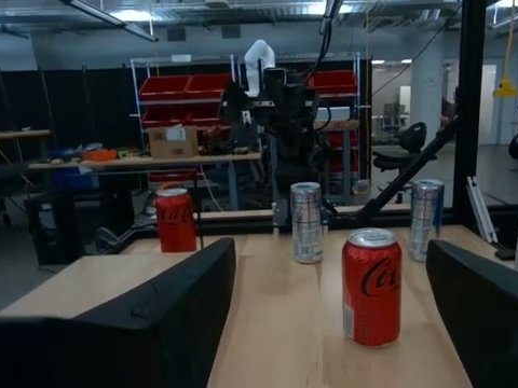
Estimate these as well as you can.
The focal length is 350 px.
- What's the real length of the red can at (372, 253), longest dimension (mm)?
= 127
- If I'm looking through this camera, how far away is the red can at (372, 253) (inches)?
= 14.1
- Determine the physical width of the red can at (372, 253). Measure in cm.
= 6.1
